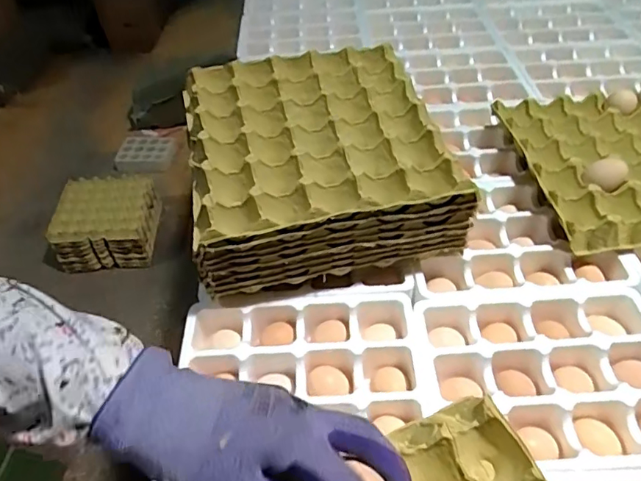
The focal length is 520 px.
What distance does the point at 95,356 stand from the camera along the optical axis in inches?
10.71

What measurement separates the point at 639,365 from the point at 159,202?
5.070 feet

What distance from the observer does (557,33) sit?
1003 mm

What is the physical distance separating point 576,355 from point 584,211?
175mm

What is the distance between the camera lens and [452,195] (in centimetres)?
51.7

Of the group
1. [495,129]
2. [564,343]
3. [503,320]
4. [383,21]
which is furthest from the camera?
[383,21]

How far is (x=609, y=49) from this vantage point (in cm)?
94.6

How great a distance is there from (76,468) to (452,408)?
1.252 m

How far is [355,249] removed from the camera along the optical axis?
55.0 cm

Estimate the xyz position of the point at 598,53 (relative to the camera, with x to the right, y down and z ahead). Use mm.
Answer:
(502, -338, 940)

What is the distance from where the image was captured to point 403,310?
0.578 meters

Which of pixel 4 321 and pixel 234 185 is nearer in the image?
pixel 4 321

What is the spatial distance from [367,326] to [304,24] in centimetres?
70.1

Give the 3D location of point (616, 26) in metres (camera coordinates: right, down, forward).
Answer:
(0.569, -0.412, 1.002)

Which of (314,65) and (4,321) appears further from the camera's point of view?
(314,65)

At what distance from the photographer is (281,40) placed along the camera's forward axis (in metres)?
0.985

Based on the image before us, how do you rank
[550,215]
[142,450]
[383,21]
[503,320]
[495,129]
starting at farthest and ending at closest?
[383,21]
[495,129]
[550,215]
[503,320]
[142,450]

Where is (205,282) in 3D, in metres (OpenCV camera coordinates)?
(-0.119, 0.044, 0.540)

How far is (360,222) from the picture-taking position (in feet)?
1.708

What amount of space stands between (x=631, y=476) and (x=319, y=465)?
326mm

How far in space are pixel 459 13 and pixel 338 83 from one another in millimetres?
541

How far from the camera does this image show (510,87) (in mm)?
869

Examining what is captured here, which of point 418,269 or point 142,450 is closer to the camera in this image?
point 142,450
